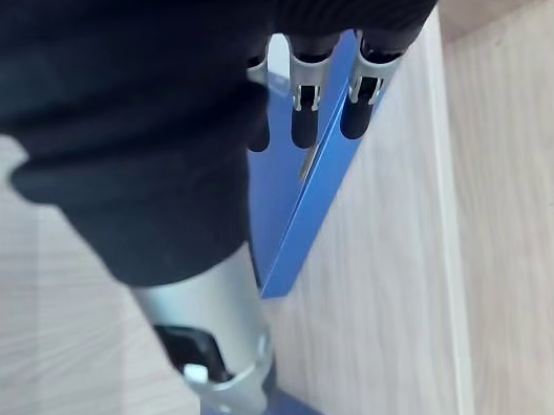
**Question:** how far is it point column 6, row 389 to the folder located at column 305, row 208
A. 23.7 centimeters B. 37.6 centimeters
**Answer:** B.

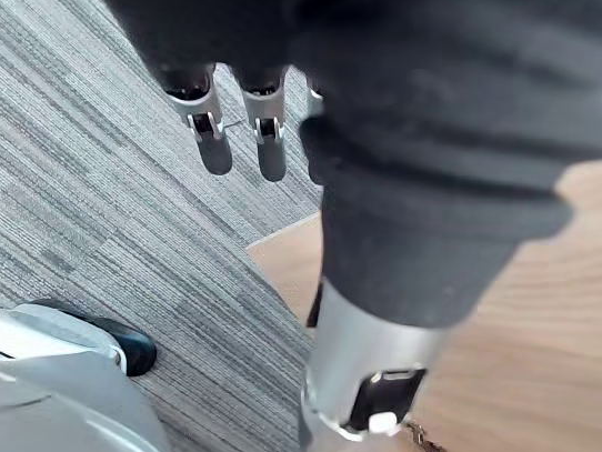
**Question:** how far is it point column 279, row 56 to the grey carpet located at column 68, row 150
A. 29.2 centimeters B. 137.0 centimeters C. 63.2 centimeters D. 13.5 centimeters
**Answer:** C.

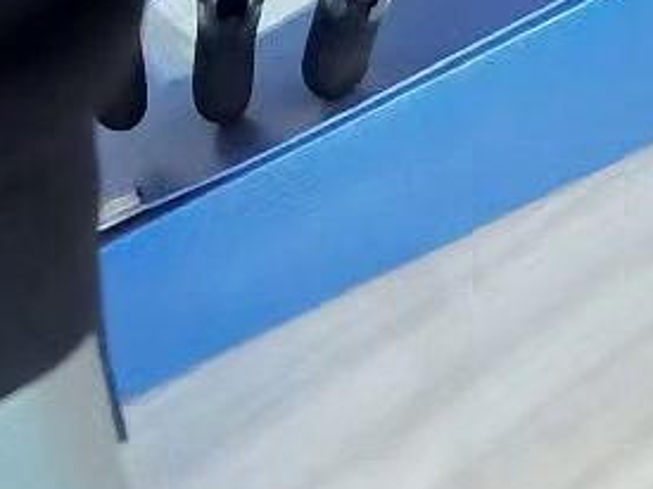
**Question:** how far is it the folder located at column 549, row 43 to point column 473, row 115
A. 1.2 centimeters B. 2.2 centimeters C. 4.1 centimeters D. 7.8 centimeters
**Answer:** B.

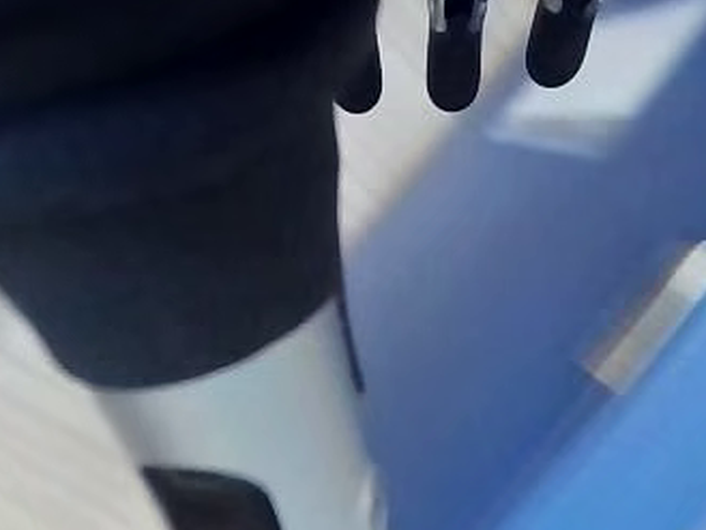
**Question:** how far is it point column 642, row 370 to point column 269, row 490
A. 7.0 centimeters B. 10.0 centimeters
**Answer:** A.

